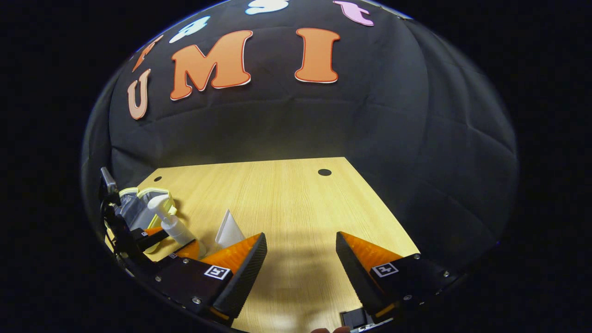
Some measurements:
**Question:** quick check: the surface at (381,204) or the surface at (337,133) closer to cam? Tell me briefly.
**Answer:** The surface at (381,204) sits closer.

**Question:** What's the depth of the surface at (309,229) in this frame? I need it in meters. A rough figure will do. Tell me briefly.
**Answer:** Somewhere near 0.32 metres.

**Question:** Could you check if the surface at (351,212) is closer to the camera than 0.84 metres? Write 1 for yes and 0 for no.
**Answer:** 1

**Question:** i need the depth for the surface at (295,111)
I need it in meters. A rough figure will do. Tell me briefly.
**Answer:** The surface at (295,111) sits about 0.51 metres away.

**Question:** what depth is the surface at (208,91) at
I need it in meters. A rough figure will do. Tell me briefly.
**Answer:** Roughly 0.41 metres.

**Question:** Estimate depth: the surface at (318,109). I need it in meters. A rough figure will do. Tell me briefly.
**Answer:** Around 0.52 metres.

